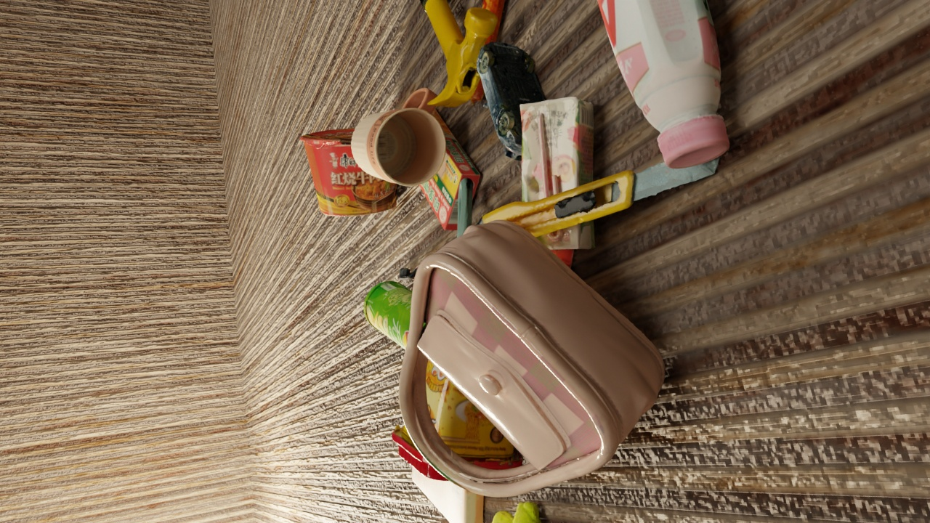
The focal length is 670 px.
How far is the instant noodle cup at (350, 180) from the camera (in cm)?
93.4
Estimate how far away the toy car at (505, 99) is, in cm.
60.8
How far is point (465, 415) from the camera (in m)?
0.626
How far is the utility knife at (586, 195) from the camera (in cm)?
49.7
